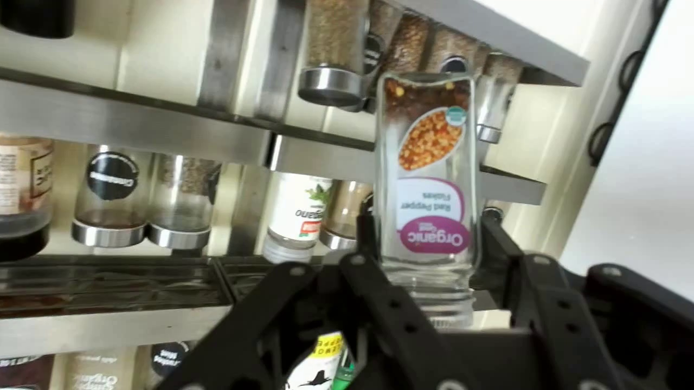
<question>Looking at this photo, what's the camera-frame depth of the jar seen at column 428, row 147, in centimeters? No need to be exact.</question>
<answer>I'd say 16 cm.</answer>
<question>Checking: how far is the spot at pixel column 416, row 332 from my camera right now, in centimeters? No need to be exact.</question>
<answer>The depth is 9 cm.</answer>
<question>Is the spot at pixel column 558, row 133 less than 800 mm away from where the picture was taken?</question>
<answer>Yes.</answer>
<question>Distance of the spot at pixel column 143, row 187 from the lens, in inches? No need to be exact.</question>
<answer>The camera is 11 in from the spot at pixel column 143, row 187.</answer>
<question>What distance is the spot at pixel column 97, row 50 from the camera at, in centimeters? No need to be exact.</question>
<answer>About 27 cm from the camera.</answer>
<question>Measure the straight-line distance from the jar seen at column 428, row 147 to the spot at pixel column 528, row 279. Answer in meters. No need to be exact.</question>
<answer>I'd say 0.06 m.</answer>
